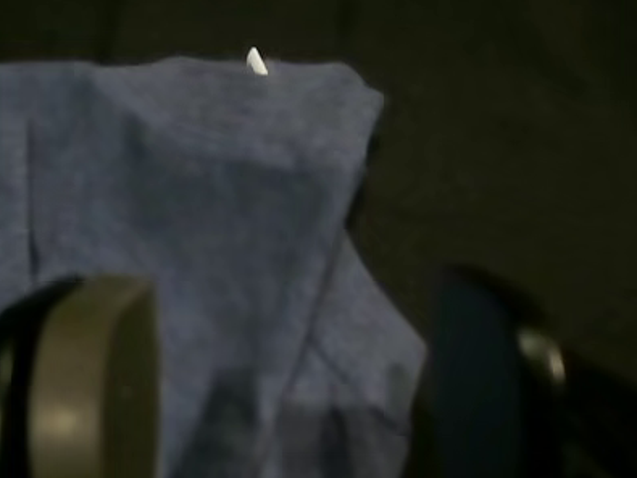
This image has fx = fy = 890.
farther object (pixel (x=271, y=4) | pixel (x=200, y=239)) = pixel (x=271, y=4)
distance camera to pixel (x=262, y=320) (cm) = 25.7
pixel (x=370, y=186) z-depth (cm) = 29.9
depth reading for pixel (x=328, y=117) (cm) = 26.5
